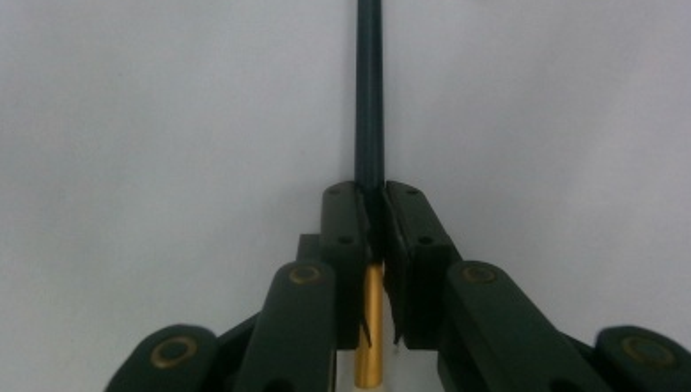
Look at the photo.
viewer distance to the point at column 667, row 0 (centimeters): 11
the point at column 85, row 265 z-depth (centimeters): 11
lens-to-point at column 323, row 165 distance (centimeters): 11
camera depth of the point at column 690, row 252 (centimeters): 12
